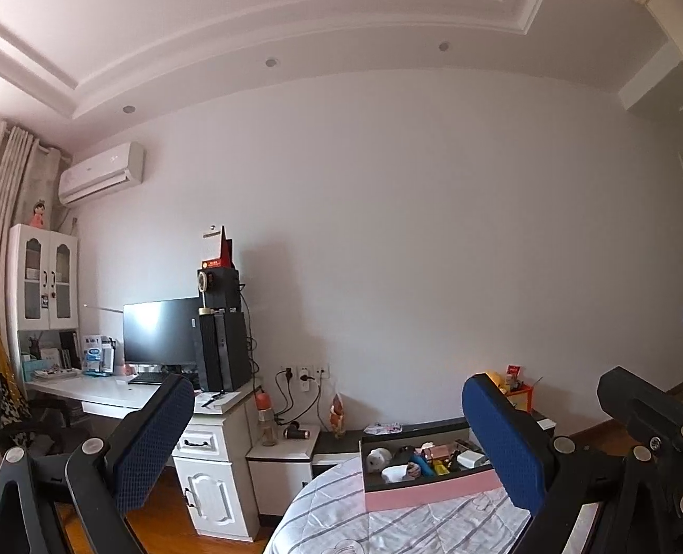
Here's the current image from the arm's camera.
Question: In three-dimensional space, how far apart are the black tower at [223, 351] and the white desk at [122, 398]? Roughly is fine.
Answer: 0.6 m.

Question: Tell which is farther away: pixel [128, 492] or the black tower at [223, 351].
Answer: The black tower at [223, 351].

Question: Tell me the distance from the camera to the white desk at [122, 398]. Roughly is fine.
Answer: 1.2 m.

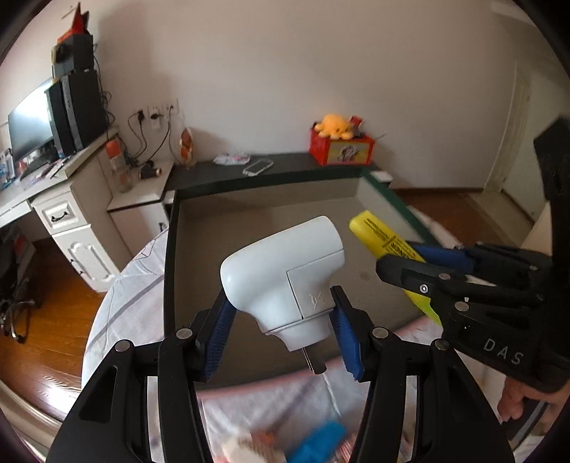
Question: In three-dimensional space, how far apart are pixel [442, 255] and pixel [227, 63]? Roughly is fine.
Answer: 1.2 m.

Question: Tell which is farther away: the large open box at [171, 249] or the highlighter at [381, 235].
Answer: The large open box.

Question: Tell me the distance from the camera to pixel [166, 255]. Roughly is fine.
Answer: 0.2 m.

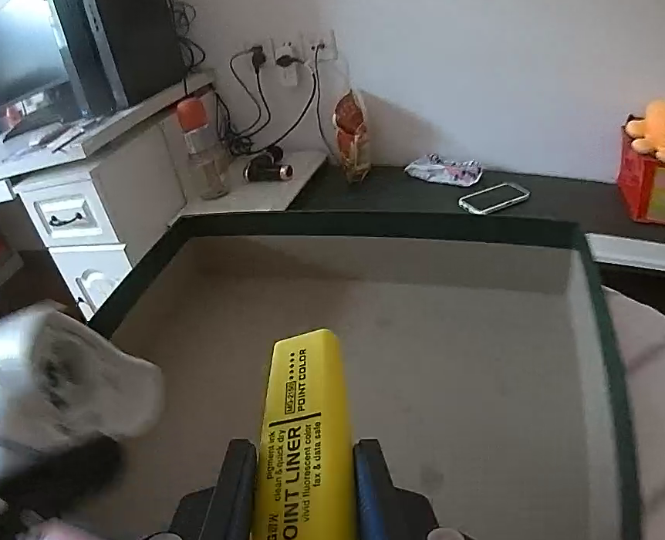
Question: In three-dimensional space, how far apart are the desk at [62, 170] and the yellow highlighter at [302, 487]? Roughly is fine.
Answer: 1.0 m.

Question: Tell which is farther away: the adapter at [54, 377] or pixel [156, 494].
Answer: Pixel [156, 494].

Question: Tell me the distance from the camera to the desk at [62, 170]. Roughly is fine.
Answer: 0.9 m.

